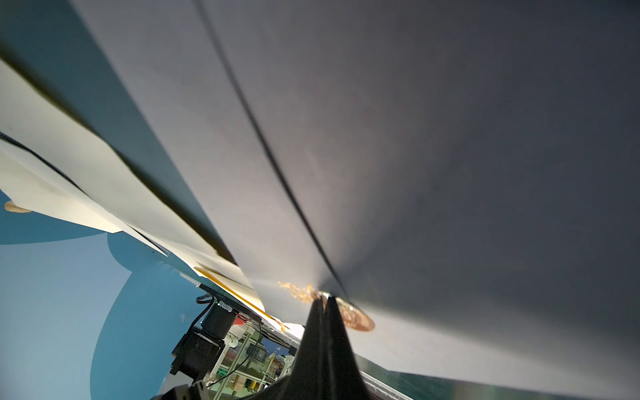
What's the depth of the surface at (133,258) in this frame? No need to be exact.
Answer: The surface at (133,258) sits about 65 cm away.
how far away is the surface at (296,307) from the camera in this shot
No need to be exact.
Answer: I'd say 15 cm.
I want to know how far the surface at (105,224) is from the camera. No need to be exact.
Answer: 37 cm.
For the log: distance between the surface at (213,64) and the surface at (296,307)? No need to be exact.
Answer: I get 15 cm.
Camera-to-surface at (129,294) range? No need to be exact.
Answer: It's roughly 65 cm from the lens.
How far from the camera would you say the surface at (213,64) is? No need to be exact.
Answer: It's roughly 3 cm from the lens.
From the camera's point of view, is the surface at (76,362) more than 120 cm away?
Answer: no
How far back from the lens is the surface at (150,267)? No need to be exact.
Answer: Looks like 68 cm.
